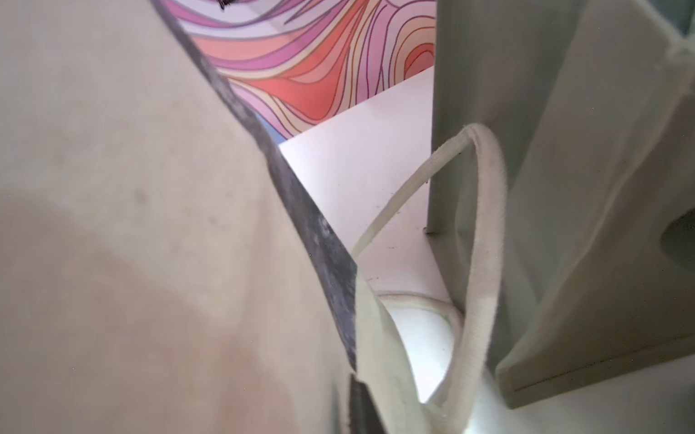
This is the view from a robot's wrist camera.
The depth of the surface at (663, 64) is seventy-eight millimetres.
The camera depth at the surface at (322, 430) is sixty-nine millimetres.
Taking depth into account, the surface at (682, 406) and the surface at (663, 64) are three hundred twenty-seven millimetres apart.
Measured from the camera, the surface at (236, 23) is five hundred fifty-four millimetres away.
